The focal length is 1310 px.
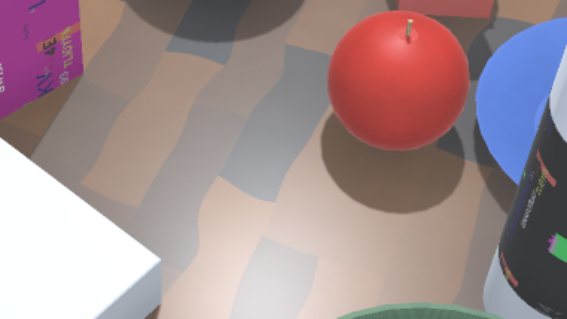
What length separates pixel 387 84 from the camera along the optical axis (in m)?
0.700

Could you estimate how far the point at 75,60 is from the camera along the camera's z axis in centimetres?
75.9

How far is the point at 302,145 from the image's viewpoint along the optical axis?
750 mm

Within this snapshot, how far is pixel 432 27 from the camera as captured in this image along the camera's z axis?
28.25 inches
